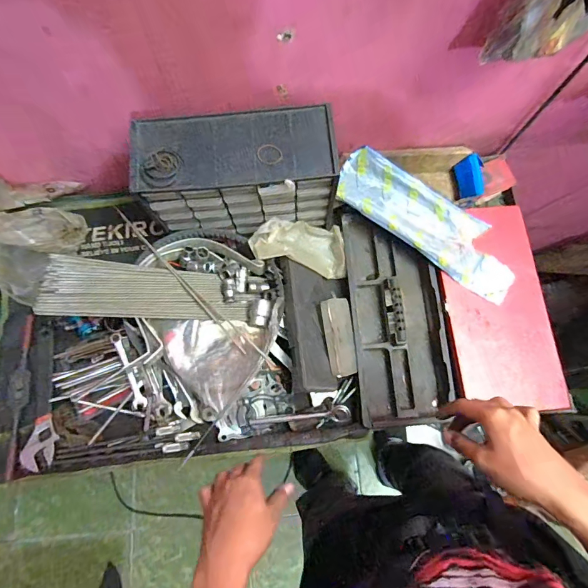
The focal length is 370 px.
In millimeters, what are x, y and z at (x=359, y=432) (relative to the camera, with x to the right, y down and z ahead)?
(109, 229, 613)

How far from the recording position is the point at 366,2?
453mm

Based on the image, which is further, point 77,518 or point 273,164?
point 77,518

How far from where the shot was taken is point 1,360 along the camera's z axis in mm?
643

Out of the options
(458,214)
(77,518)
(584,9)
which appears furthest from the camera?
(77,518)

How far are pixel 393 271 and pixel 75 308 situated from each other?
1.765 ft

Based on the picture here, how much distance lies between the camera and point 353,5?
0.45 meters

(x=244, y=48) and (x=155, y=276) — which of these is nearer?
(x=244, y=48)

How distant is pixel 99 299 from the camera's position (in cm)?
56.4

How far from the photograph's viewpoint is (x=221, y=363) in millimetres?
602

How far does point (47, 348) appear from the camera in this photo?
658mm

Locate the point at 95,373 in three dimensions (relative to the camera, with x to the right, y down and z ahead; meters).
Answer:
(-0.326, 0.131, 0.608)

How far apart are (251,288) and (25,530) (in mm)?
1294

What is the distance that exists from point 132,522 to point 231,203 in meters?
1.22

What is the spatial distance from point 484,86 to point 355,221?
1.015 ft

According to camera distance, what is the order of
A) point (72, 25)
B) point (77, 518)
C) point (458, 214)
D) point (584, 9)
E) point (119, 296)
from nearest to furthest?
1. point (584, 9)
2. point (72, 25)
3. point (119, 296)
4. point (458, 214)
5. point (77, 518)

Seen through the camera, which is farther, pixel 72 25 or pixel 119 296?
pixel 119 296

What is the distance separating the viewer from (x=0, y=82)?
50.5 centimetres

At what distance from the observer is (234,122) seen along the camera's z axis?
1.799ft

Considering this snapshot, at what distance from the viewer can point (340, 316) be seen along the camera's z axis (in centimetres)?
62.7

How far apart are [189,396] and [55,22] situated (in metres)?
0.54

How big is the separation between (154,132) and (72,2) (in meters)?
0.16

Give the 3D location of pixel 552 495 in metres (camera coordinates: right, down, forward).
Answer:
(0.240, 0.188, 0.345)
